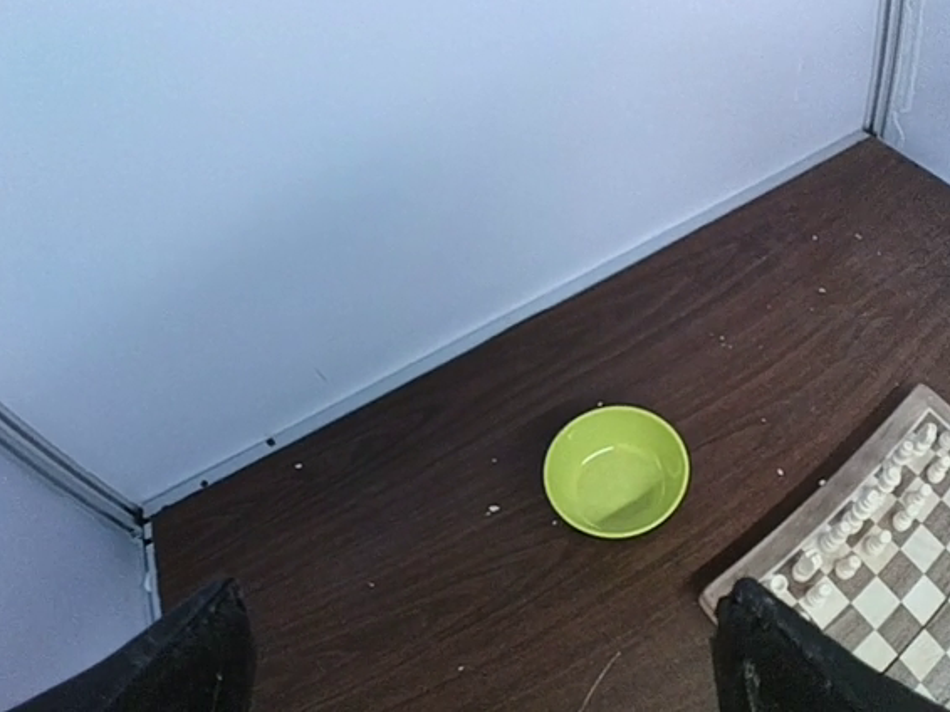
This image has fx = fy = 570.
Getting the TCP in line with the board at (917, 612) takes 32.1 cm right and 22.7 cm down.
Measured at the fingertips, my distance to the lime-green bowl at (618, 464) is 38.8 cm.
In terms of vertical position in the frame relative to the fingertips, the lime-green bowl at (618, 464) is further up.
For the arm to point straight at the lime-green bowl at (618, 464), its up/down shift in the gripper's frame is 20.8 cm down.
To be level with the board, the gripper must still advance 12.1 cm.
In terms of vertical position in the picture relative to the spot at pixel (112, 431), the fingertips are further down.
